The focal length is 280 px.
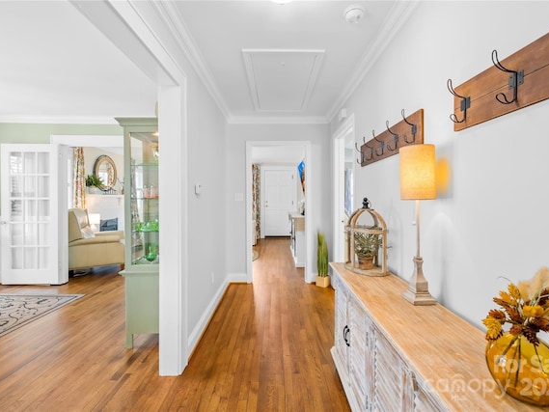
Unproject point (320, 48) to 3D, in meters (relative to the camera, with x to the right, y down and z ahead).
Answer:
(0.38, -1.28, 2.24)

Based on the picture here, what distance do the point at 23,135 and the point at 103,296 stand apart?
111 inches

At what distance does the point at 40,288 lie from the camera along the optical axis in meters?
4.00

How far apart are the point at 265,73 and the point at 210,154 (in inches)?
39.6

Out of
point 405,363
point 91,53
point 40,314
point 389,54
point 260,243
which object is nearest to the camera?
point 405,363

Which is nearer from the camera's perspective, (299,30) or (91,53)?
(299,30)

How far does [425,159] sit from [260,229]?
740 cm

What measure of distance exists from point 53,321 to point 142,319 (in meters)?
1.35

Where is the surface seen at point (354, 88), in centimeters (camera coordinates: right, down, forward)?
(82, -120, 279)

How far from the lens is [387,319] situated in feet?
3.70

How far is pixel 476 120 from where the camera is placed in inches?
43.2

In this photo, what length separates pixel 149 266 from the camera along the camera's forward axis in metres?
2.25

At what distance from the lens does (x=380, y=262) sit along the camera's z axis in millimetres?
1999

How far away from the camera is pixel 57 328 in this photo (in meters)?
2.76

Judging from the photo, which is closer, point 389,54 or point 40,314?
point 389,54

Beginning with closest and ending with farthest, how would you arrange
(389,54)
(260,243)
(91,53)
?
(389,54) < (91,53) < (260,243)

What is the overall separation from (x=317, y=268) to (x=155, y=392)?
8.48 feet

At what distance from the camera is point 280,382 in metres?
1.87

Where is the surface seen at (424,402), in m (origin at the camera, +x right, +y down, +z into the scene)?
(0.46, 0.60, 0.83)

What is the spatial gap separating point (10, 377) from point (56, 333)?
660mm

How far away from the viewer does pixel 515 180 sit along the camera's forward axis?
0.92 metres

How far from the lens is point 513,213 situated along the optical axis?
3.03 feet

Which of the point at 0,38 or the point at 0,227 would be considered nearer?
the point at 0,38
